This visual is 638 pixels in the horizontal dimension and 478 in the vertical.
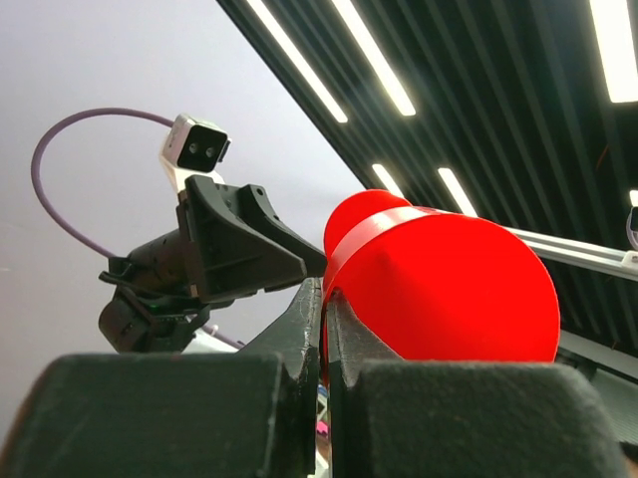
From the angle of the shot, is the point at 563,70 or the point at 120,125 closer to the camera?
the point at 120,125

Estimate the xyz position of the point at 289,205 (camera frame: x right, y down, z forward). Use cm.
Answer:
(-8.2, -8.5, 90.1)

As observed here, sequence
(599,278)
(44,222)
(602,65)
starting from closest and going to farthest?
1. (44,222)
2. (602,65)
3. (599,278)

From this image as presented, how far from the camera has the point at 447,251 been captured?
0.145m

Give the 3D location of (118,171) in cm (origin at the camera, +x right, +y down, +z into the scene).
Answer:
(-36.9, -12.6, 68.8)

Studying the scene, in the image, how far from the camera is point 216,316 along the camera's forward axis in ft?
2.813

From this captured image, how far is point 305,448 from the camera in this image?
0.223 ft

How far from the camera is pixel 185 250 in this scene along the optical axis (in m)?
0.314

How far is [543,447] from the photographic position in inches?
1.18

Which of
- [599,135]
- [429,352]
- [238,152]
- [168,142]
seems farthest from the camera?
[599,135]

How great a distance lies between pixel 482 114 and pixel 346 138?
1.477 m

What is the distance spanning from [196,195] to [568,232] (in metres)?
2.850

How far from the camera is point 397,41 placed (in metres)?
2.103

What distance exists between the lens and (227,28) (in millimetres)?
741

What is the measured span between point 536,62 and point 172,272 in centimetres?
193.7

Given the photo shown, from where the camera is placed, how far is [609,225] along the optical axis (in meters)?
2.206

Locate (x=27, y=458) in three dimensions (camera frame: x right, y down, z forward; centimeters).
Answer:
(-2.2, 1.6, 2.9)

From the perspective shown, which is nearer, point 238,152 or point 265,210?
point 265,210

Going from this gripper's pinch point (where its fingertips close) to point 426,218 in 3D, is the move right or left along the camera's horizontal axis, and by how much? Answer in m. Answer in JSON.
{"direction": "right", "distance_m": 0.036}

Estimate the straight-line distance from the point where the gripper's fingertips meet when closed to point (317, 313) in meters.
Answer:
0.036

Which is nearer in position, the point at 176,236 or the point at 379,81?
the point at 176,236

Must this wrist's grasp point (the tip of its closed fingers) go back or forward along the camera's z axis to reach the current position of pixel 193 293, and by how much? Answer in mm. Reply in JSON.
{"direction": "forward", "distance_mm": 155}

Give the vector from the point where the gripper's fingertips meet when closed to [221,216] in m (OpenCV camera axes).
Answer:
(-0.078, -0.038, 0.149)

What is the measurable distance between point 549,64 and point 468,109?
1.937ft

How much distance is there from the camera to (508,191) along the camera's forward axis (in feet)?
8.633

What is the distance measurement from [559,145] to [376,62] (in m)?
1.126
